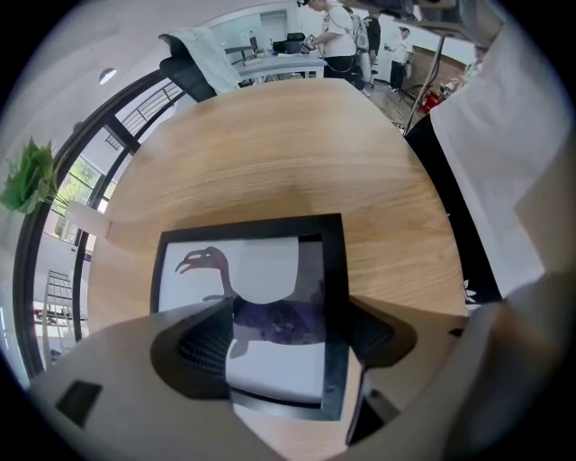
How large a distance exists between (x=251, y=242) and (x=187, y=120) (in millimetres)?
499

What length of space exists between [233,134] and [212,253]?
0.751 feet

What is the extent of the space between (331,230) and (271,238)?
4.5cm

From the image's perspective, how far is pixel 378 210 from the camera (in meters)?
0.132

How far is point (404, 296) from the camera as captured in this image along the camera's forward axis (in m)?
0.099

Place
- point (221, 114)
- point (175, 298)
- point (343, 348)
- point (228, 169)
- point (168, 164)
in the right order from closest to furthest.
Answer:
point (343, 348)
point (175, 298)
point (228, 169)
point (168, 164)
point (221, 114)

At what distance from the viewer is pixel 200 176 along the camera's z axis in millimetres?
182

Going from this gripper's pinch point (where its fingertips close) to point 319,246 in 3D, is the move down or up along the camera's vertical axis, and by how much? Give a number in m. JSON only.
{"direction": "up", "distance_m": 0.042}

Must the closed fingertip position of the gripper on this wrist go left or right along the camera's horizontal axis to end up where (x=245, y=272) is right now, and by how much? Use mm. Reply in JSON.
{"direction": "left", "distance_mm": 42}

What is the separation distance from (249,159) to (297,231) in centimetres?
14.4

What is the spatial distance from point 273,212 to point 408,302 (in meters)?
0.166

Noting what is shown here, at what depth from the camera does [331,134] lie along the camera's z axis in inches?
7.22

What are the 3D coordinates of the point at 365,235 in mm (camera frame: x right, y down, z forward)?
(76, 5, 125)

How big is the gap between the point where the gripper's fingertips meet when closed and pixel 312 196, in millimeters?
99

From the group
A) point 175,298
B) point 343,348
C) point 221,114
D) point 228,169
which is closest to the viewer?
point 343,348

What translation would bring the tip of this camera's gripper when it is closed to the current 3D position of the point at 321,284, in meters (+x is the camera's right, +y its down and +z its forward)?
(0.014, -0.016, -0.022)

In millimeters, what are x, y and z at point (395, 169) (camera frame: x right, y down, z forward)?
(146, -84, 149)

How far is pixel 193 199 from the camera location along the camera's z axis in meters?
0.166

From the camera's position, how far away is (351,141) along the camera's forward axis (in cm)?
17.4

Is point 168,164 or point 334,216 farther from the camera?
point 168,164

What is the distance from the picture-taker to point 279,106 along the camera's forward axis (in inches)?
9.30

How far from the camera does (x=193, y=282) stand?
0.327 feet

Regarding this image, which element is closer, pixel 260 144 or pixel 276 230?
pixel 276 230

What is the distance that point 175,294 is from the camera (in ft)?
0.321

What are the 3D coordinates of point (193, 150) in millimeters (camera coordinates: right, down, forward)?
(-187, -158, 213)

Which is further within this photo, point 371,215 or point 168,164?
point 168,164

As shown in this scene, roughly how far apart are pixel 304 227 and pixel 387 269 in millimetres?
92
